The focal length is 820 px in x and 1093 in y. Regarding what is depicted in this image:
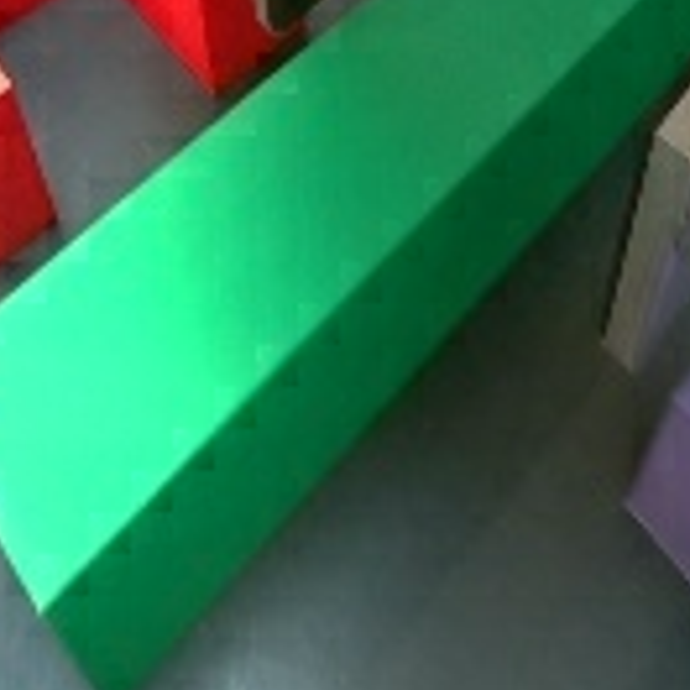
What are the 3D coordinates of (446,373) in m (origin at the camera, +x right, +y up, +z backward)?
(0.021, -0.004, -0.166)

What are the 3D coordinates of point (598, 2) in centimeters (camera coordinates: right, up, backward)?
(5.1, 5.2, -15.8)

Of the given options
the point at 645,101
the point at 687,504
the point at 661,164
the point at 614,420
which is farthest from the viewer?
the point at 645,101

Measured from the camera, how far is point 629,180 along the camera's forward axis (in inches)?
7.35

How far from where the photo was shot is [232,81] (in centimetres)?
20.1

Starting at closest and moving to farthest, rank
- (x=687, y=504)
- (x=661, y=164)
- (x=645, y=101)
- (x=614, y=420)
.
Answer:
(x=661, y=164)
(x=687, y=504)
(x=614, y=420)
(x=645, y=101)

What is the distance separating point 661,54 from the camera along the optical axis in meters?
0.18

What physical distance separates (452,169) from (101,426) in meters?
0.07

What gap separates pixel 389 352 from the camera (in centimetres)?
15.1

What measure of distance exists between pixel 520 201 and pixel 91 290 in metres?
0.08

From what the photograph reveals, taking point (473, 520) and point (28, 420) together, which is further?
point (473, 520)

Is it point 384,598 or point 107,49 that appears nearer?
point 384,598

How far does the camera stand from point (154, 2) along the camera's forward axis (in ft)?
0.67

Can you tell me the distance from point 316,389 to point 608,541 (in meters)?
0.06

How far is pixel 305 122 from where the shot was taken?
0.14 m

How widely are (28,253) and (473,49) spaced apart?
100 mm

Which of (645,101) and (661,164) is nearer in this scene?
(661,164)

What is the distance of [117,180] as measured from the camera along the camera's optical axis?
190 millimetres

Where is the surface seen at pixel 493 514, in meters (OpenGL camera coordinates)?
(0.028, -0.024, -0.153)

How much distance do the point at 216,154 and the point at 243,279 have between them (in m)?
0.02

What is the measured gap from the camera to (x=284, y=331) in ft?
0.41

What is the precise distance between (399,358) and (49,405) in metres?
0.06

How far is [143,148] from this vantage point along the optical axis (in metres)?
0.19
